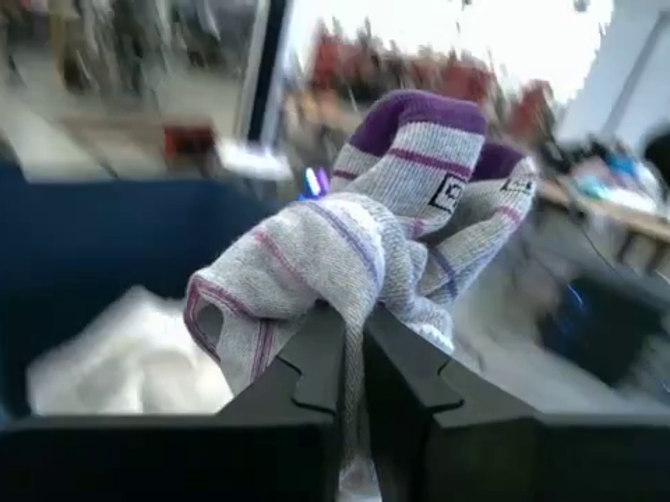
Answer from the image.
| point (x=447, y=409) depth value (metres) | 0.062 |
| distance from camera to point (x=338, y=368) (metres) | 0.073 |
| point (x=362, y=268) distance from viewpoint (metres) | 0.094 |
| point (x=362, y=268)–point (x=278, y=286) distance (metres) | 0.019 |
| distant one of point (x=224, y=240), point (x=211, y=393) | point (x=224, y=240) |
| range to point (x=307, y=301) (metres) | 0.098 |
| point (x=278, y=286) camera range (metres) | 0.098 |
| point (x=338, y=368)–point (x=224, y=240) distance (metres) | 0.437 |
